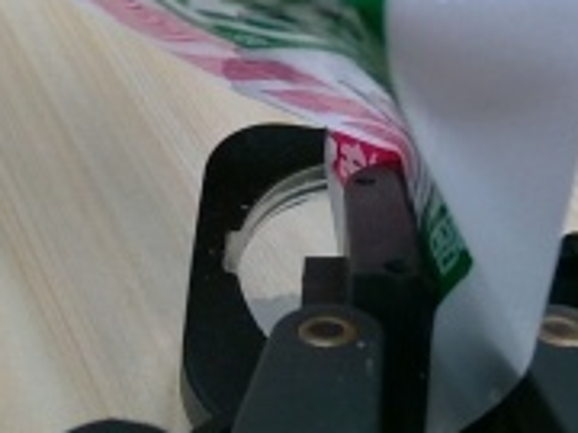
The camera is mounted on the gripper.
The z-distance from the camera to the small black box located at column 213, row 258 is 13.5 centimeters.
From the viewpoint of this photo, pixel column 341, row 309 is 8.0 centimeters away.
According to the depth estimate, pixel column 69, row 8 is 29.7 centimeters from the camera.
